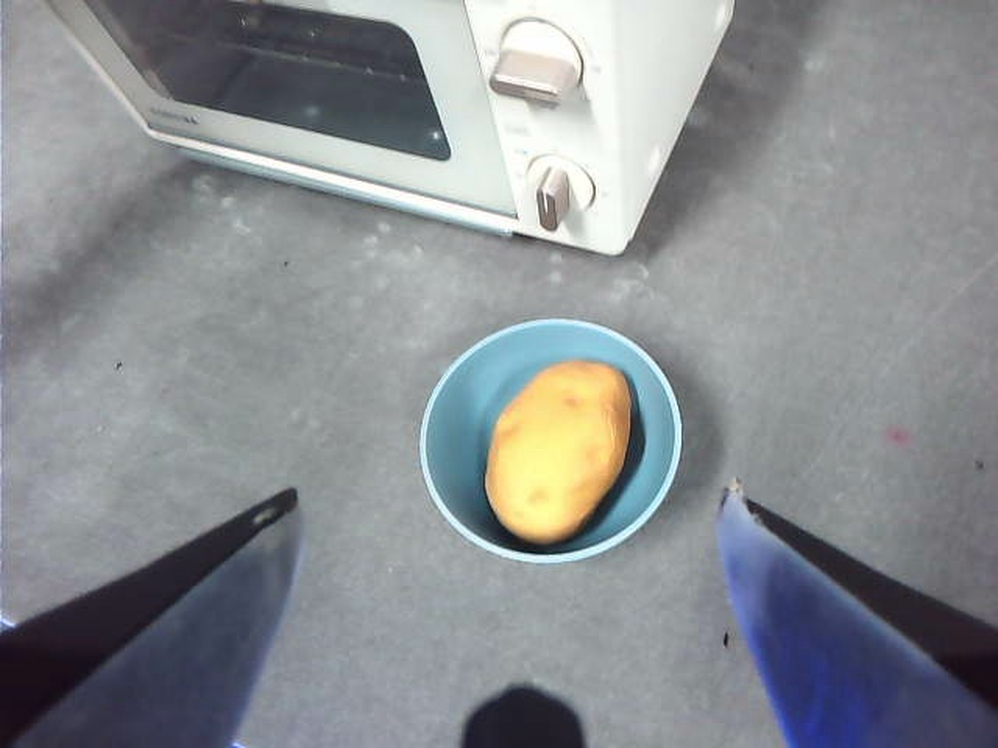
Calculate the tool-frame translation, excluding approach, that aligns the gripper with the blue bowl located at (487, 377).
left by 1.2 centimetres / down by 6.2 centimetres
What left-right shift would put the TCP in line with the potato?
right by 2.4 centimetres
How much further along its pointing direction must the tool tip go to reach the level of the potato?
17.4 centimetres
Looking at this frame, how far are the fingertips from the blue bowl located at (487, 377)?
23.1 centimetres
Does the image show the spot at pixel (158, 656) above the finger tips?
no
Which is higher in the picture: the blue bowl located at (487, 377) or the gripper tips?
the blue bowl located at (487, 377)
